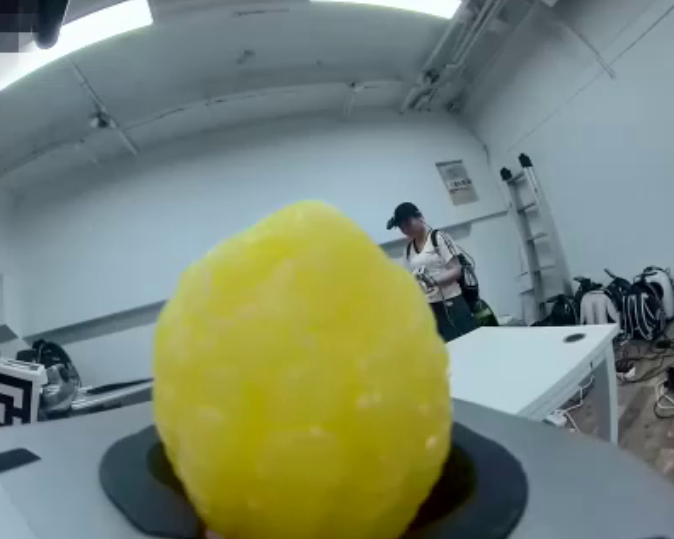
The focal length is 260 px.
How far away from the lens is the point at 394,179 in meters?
2.69

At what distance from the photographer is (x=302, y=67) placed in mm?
2114

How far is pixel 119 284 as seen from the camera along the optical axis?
185.1 centimetres

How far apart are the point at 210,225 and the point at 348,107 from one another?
1.93 metres

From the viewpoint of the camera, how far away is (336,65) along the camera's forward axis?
2212 millimetres

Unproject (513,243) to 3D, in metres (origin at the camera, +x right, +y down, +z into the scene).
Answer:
(2.284, -0.310, 3.021)

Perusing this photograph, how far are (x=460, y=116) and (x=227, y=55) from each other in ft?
10.15

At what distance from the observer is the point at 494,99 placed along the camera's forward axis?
2.62 m

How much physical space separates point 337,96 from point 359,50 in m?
0.54

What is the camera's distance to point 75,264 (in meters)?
1.74

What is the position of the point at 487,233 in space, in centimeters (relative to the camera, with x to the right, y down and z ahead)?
(184.9, -42.2, 293.6)

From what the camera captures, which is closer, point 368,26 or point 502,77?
point 368,26

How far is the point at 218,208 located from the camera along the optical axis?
7.184 feet

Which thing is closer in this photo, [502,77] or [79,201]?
[79,201]

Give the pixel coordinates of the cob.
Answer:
(303, 461)

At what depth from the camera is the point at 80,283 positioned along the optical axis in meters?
1.74

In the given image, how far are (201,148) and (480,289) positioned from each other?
3.38 metres
